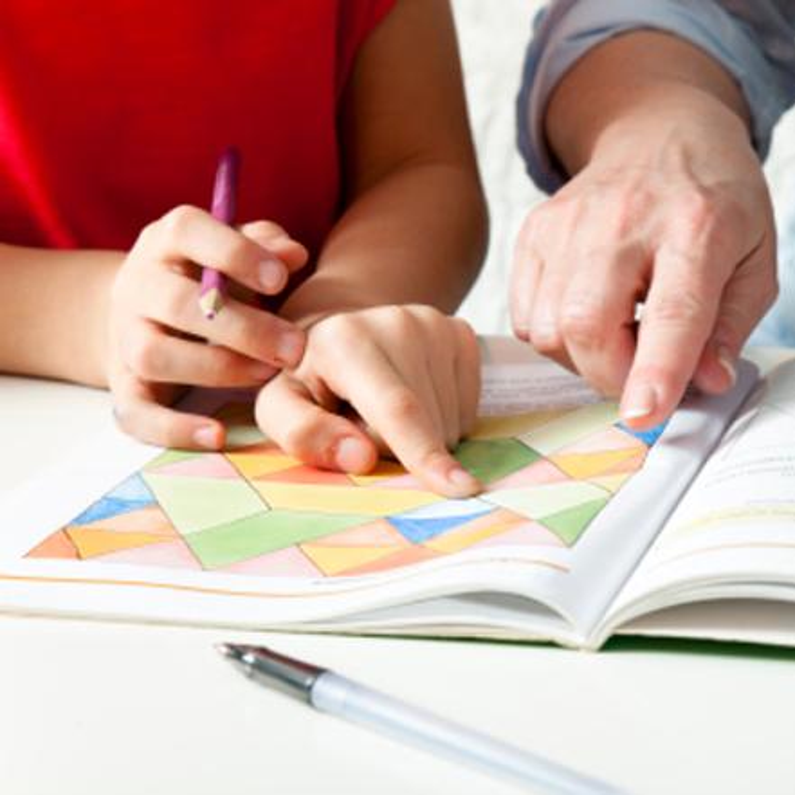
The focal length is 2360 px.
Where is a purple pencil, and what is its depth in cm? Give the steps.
Pixel: (224, 217)
Edges: (208, 318), (231, 146)
Size in the image = sqrt((231 - 208)**2 + (318 - 146)**2) = 174 px
Actual size ~ 5.3 cm
Depth = focal length * actual size / size in the image = 2360 * 5.3 / 174 = 71.9 cm
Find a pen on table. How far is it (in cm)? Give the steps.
Pixel: (406, 723)
Edges: (219, 648), (619, 792)
Size in the image = sqrt((619 - 219)**2 + (792 - 648)**2) = 425 px
Actual size ~ 9.5 cm
Depth = focal length * actual size / size in the image = 2360 * 9.5 / 425 = 52.8 cm
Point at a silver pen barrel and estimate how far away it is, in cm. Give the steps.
Pixel: (274, 669)
Edges: (219, 646), (314, 684)
Size in the image = sqrt((314 - 219)**2 + (684 - 646)**2) = 102 px
Actual size ~ 2.4 cm
Depth = focal length * actual size / size in the image = 2360 * 2.4 / 102 = 55.5 cm
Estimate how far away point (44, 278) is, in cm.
80.8
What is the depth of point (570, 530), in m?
0.60
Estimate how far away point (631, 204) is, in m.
0.72
